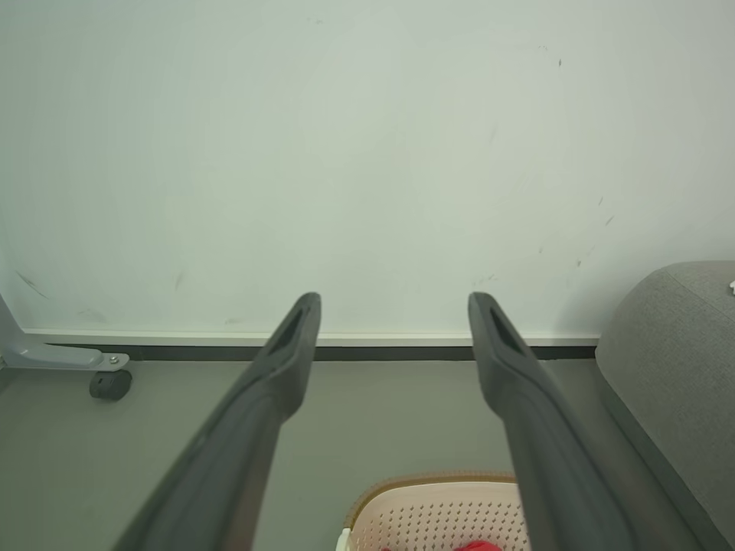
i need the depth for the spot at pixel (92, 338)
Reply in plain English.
The spot at pixel (92, 338) appears at a camera distance of 71.1 cm.
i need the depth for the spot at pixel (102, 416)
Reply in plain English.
The spot at pixel (102, 416) appears at a camera distance of 63.6 cm.
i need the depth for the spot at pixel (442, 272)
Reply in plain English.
The spot at pixel (442, 272) appears at a camera distance of 70.5 cm.
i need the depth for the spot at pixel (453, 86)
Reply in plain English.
The spot at pixel (453, 86) appears at a camera distance of 55.9 cm.
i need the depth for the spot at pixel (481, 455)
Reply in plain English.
The spot at pixel (481, 455) appears at a camera distance of 61.2 cm.
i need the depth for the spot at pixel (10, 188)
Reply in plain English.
The spot at pixel (10, 188) appears at a camera distance of 59.5 cm.
